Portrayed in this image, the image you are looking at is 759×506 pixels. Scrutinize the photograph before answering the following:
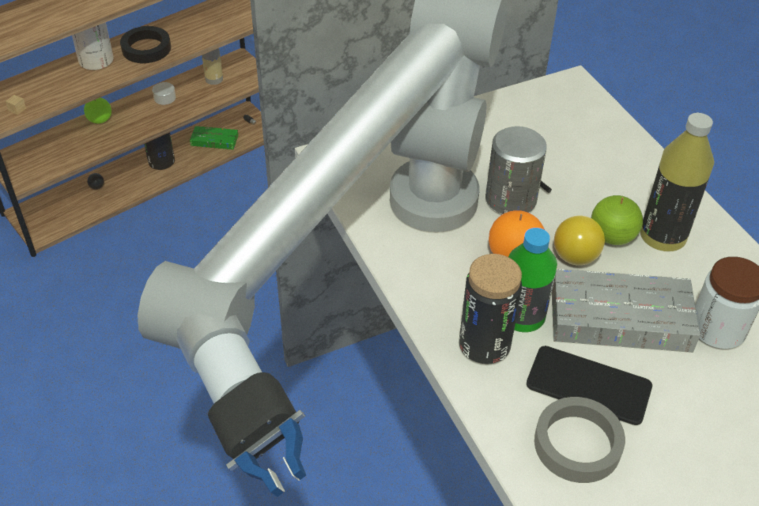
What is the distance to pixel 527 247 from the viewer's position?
1168mm

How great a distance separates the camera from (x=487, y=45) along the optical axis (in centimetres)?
122.3

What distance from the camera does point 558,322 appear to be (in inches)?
48.05

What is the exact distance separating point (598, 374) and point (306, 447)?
0.861 metres

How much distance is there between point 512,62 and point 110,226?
1.088m

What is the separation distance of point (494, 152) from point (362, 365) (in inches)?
32.83

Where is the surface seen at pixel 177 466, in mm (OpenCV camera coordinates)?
(-387, 408, 1890)

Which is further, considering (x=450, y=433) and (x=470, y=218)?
(x=450, y=433)

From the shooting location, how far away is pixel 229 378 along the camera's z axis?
41.62 inches

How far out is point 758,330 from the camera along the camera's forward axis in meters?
1.261

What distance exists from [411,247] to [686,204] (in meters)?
0.367

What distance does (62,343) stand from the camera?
2.087m

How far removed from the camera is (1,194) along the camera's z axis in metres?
2.392

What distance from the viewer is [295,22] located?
4.806 ft

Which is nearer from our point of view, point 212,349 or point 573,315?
point 212,349

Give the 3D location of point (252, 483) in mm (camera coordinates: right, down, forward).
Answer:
(-240, 436, 1867)

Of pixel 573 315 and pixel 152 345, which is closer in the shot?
pixel 573 315
